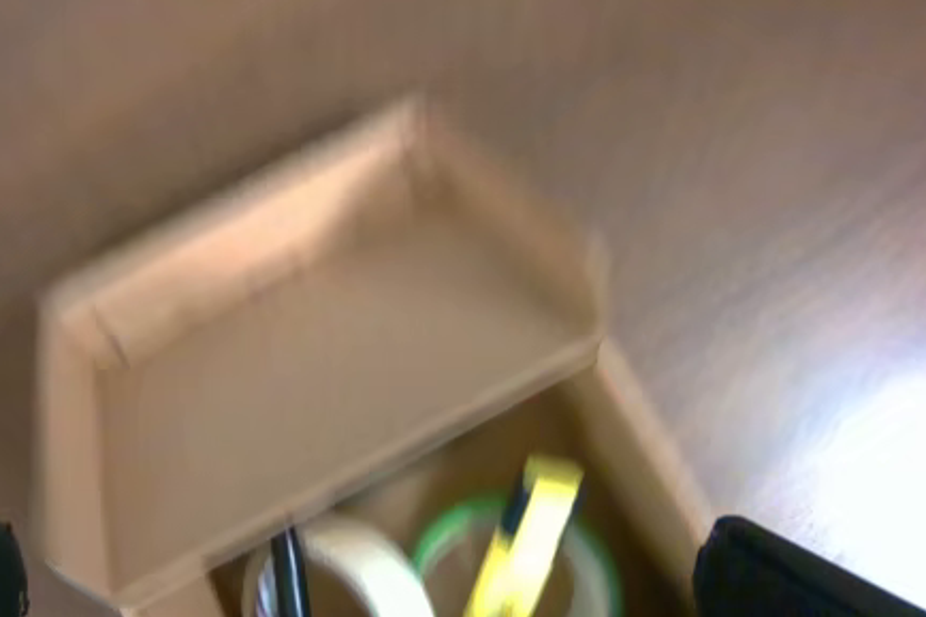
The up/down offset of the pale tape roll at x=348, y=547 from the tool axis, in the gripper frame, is 0.129 metres down.
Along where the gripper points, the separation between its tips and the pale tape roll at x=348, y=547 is 0.130 metres.
